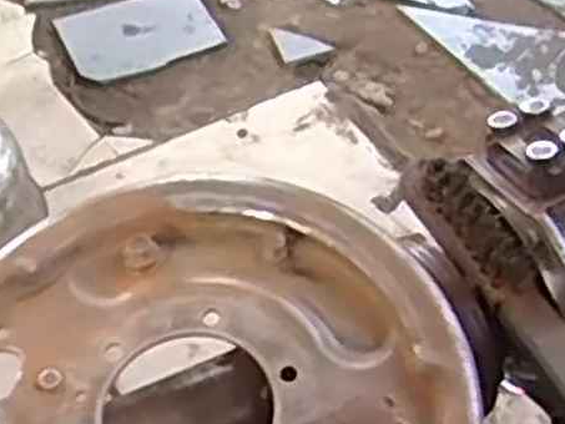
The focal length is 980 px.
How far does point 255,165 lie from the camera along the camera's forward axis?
1.119 m

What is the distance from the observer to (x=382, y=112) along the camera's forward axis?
1.186 meters

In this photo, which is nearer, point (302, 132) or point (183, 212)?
point (183, 212)

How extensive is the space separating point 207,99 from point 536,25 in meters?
0.450

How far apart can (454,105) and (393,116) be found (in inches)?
2.99

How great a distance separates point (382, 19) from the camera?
1272 millimetres

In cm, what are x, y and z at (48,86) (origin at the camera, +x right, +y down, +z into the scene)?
(-28.0, -15.0, 117.8)

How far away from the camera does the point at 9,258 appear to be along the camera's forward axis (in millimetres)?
584

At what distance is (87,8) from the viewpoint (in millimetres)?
1262

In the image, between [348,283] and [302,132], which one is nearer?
[348,283]

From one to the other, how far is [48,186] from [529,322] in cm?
66.0

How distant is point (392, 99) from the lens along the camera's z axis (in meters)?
1.192

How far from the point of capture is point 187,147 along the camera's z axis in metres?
1.132

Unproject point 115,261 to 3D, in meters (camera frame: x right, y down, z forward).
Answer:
(-0.100, 0.029, 0.598)

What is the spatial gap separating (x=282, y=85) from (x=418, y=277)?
68.1 cm

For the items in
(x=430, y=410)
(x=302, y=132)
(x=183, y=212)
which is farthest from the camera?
(x=302, y=132)

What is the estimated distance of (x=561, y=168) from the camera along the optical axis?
1.899ft

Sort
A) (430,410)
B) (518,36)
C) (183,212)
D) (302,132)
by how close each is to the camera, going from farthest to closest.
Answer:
(518,36) → (302,132) → (183,212) → (430,410)

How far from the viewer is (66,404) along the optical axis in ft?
1.774

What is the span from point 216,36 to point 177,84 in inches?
3.42

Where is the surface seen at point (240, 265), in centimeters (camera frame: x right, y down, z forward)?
(-2.5, 3.1, 59.3)

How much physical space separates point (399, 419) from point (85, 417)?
6.54 inches

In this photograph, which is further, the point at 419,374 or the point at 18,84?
the point at 18,84
